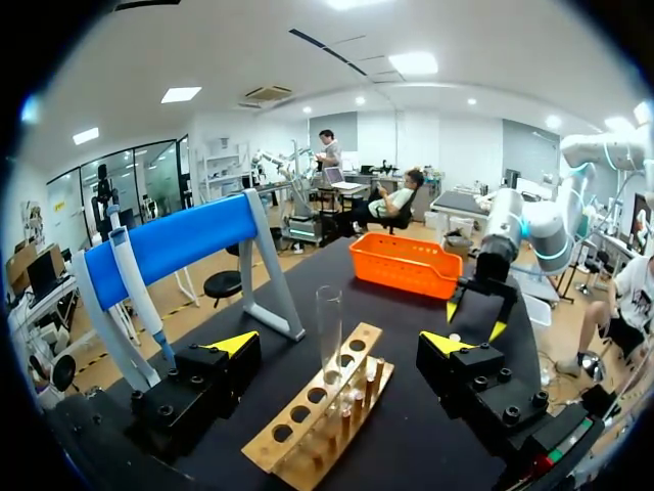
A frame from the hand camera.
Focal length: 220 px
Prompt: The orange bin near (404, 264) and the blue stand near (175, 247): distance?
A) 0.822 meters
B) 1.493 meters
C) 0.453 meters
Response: C

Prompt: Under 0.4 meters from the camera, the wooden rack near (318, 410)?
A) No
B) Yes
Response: B

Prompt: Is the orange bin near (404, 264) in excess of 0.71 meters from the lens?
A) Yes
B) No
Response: B

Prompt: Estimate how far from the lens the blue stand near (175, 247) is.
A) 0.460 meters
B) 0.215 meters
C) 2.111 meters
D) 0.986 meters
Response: B

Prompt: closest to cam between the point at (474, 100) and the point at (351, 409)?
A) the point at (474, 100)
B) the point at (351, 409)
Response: B

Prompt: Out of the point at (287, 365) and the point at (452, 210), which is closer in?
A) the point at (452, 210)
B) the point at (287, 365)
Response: B

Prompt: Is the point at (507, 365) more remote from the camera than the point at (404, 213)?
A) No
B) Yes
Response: A

